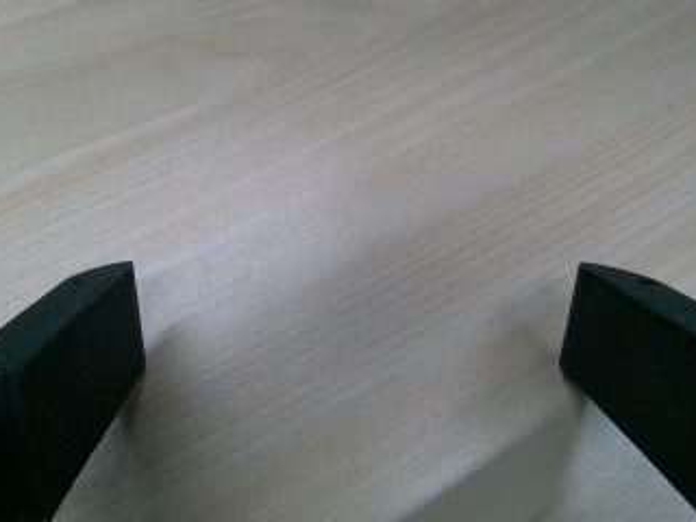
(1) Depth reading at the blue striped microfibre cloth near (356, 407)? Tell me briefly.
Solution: I can't see the blue striped microfibre cloth here.
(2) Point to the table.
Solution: (307, 131)
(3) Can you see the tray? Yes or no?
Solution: No.
